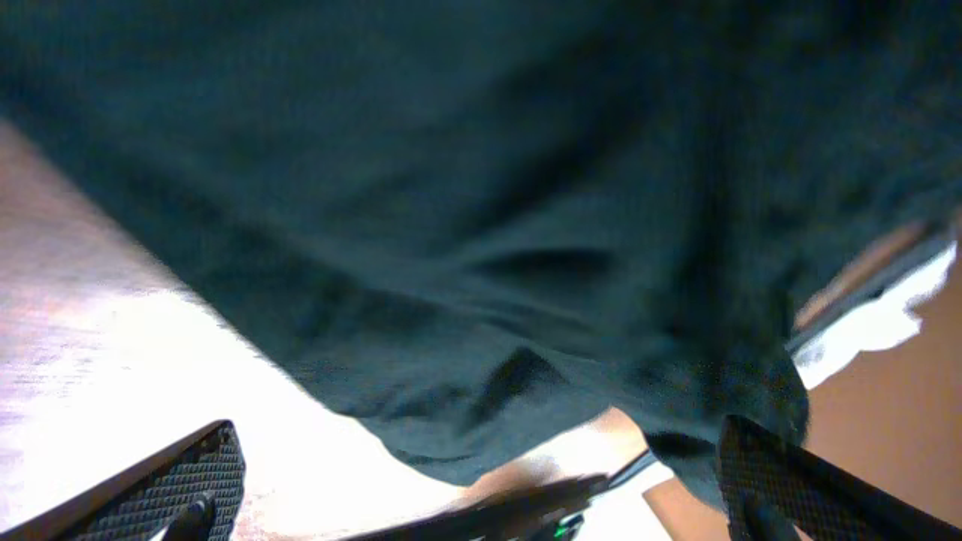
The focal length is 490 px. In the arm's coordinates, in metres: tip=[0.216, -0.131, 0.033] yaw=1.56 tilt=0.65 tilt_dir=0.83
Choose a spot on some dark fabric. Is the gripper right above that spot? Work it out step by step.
Dark fabric: pixel (513, 203)
Going straight down, the gripper lands at: (382, 272)
Gap right in the image ≈ 0.036 m
Gap up in the image ≈ 0.010 m
Image right, in the arm's axes = (cos(yaw), sin(yaw)) = (cos(1.56), sin(1.56)) = (0.011, 1.000)
Image up, in the arm's axes = (-sin(yaw), cos(yaw)) = (-1.000, 0.011)
Move = gap right · image right + gap up · image up = 0.036 · (0.011, 1.000) + 0.010 · (-1.000, 0.011) = (-0.010, 0.036) m
Target = tip + move = (0.216, -0.131) + (-0.010, 0.036) = (0.206, -0.095) m
Distance to move = √((-0.010)² + 0.036²) = 0.037 m
Lined up (within 0.02 m)? 0.037 ≥ 0.02, so no
